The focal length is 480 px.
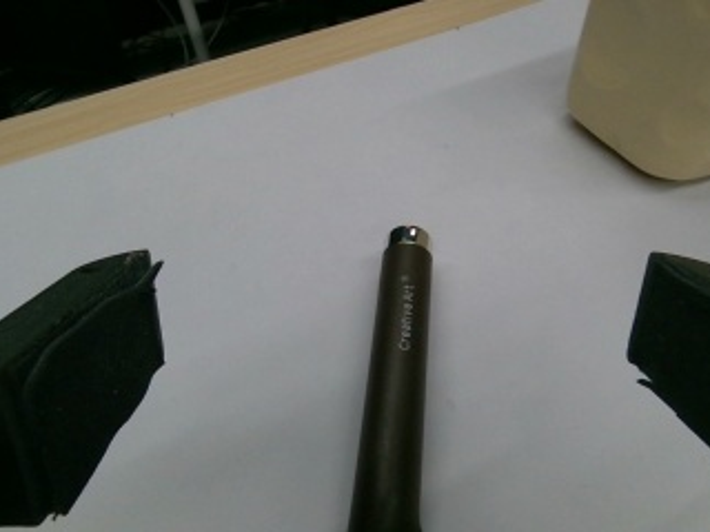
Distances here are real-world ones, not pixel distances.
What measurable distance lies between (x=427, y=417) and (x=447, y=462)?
1.5cm

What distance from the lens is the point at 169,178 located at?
245 mm

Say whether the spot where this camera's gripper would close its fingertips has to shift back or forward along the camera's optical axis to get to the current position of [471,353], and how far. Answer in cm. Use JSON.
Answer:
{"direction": "forward", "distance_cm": 5.6}

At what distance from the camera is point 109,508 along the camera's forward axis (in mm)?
144

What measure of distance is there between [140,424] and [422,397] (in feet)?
0.31

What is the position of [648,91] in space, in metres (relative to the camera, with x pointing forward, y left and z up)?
(0.192, -0.119, 0.071)

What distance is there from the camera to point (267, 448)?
0.15m

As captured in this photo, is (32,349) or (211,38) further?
(211,38)

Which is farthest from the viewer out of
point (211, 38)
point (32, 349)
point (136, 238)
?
point (211, 38)

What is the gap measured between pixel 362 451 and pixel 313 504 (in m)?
0.02

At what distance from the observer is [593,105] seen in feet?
0.73

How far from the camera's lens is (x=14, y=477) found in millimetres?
61

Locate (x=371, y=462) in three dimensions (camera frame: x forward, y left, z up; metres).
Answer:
(0.133, -0.005, -0.054)

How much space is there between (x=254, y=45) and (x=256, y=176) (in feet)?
5.61

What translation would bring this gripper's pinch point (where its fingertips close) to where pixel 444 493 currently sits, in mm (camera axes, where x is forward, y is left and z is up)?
(27, -15, -64)

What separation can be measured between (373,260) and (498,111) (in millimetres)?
123

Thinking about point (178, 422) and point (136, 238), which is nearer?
point (178, 422)

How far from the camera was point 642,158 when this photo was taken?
20.7cm

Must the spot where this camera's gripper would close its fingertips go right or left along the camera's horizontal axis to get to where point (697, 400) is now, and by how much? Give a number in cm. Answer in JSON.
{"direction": "right", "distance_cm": 4.4}

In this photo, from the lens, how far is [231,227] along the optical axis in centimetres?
21.8

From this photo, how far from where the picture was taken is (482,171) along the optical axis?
0.23 metres

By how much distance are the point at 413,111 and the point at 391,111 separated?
1.2 cm

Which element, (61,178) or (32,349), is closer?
(32,349)

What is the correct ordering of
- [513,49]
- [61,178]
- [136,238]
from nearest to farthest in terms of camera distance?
[136,238] → [61,178] → [513,49]

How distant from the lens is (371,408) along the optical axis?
0.472 ft

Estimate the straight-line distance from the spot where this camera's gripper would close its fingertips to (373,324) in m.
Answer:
0.07

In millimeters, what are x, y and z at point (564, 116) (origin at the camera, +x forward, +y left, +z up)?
(252, -111, 79)
